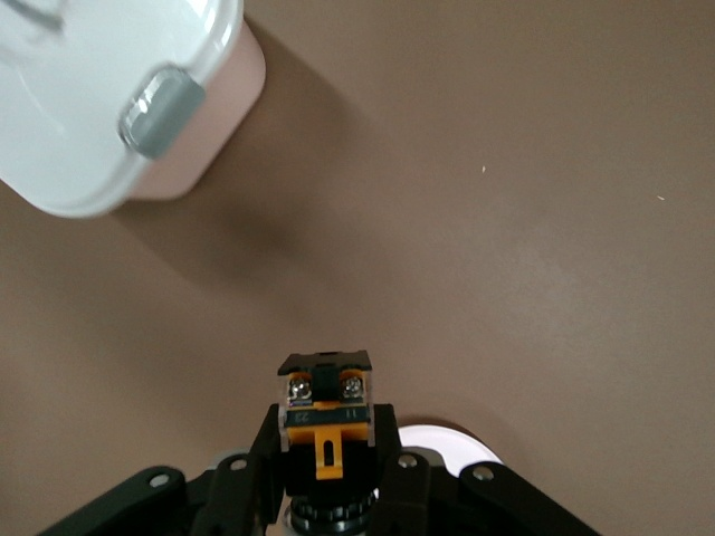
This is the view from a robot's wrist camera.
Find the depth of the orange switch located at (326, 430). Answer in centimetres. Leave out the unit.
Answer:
12.8
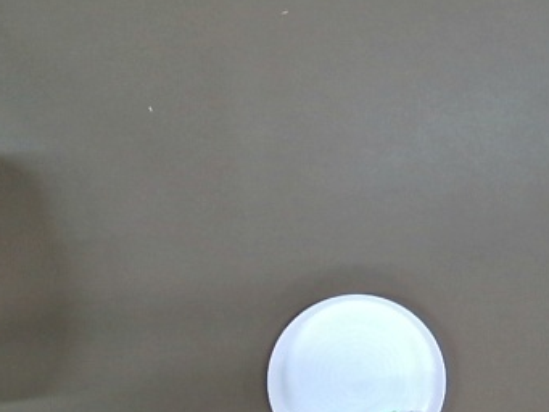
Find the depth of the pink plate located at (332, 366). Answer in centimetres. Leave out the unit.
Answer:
64.4
